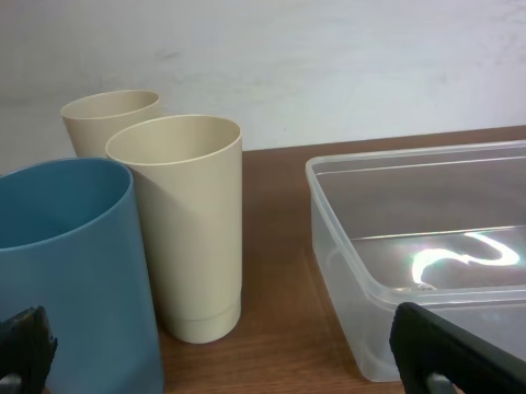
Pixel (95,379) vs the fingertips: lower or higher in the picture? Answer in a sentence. In the picture, pixel (95,379) appears lower than the fingertips.
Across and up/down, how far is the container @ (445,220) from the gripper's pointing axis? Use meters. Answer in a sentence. Move the gripper 0.236 meters to the right and 0.117 meters down.
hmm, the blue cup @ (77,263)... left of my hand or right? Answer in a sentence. To line up with the blue cup @ (77,263), the gripper must shift left.
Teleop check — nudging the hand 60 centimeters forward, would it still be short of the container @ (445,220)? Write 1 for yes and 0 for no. 0
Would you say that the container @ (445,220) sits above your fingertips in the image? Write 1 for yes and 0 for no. 1.
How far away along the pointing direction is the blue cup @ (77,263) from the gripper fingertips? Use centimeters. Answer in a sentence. For the fingertips to be even with the blue cup @ (77,263), the arm must advance 6.6 centimeters.
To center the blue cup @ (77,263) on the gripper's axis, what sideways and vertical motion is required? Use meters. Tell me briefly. Shift 0.070 meters to the left and 0.030 meters down.
